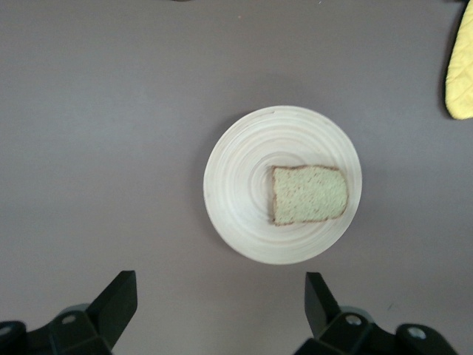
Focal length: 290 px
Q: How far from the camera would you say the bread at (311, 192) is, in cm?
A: 55.0 centimeters from the camera.
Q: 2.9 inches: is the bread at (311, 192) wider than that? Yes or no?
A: Yes
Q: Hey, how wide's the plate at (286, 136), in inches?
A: 11.8 inches
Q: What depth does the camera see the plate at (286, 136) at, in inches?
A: Somewhere near 21.5 inches.
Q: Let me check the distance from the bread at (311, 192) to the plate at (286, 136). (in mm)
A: Around 118 millimeters, point to point.
